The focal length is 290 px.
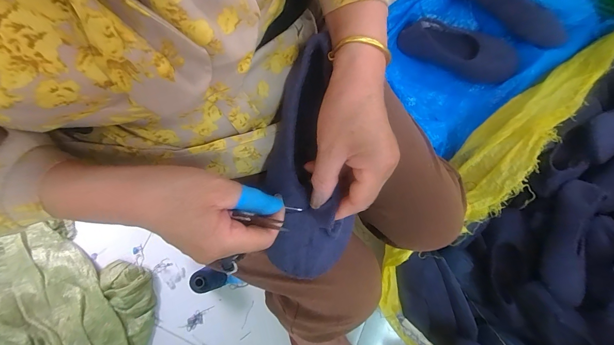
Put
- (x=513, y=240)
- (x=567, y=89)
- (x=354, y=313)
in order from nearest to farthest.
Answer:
(x=354, y=313) < (x=567, y=89) < (x=513, y=240)

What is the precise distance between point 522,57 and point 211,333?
3.242 feet

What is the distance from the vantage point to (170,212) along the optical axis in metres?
0.211

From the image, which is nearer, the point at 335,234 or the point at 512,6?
the point at 335,234

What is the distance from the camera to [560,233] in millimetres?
618

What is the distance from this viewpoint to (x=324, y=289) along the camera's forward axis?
1.021 ft

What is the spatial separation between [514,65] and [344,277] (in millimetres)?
646

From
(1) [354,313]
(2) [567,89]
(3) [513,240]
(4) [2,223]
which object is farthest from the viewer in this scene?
(3) [513,240]

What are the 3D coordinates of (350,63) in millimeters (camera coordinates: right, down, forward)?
(35, -87, 230)

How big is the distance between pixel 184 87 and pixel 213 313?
0.714 metres

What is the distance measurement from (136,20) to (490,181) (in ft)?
1.808

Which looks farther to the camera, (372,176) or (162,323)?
(162,323)

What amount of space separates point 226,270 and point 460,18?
0.740 m

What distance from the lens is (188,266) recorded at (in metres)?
0.755

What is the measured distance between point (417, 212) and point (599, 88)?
0.696 m

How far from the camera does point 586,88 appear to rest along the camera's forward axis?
1.924 ft

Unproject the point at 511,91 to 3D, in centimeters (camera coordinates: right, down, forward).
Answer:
(46.1, -18.3, 64.6)

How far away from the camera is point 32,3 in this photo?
0.138 m

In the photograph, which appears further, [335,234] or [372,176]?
[335,234]

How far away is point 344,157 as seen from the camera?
0.237 metres

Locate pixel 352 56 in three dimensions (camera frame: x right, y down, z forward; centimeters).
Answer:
(3.6, -9.3, 23.1)

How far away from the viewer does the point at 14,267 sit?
0.756 m

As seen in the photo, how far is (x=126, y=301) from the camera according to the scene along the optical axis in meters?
0.703
